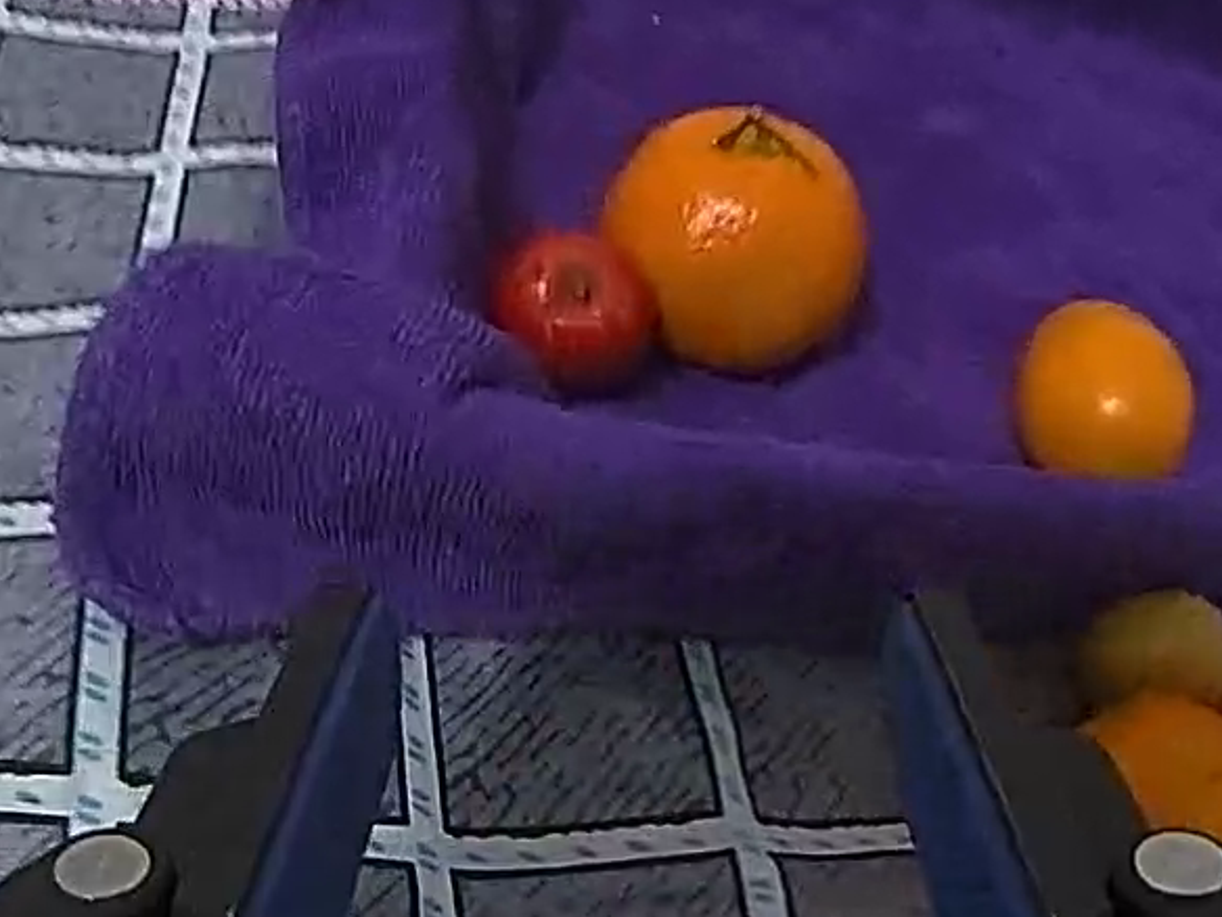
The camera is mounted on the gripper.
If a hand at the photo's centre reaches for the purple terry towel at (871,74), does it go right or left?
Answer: Right
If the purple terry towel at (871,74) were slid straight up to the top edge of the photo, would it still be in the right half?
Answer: Yes
